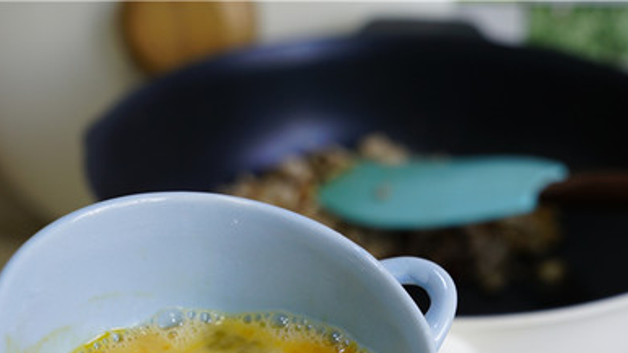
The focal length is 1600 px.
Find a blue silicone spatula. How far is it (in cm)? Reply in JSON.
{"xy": [553, 184], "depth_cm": 66.6}
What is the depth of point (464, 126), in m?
0.807
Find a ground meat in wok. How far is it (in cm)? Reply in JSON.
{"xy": [443, 246], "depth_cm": 74.3}
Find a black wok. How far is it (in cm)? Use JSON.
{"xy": [472, 113], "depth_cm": 80.2}
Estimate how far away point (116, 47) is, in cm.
77.4
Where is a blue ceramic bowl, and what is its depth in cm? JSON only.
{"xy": [200, 275], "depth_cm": 46.8}
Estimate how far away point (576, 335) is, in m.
0.563
